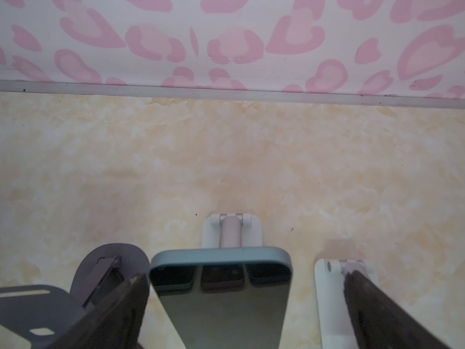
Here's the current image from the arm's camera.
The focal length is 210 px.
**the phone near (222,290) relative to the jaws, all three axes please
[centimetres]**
Left: 1.1 cm / down: 1.1 cm / forward: 0.5 cm.

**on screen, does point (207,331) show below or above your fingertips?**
Below.

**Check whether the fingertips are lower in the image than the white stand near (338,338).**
No.

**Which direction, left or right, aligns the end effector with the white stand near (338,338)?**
Right.

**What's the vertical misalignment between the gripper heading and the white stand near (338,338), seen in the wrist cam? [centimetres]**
Down: 13.5 cm.

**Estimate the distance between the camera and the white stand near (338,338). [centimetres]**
19.5 cm.

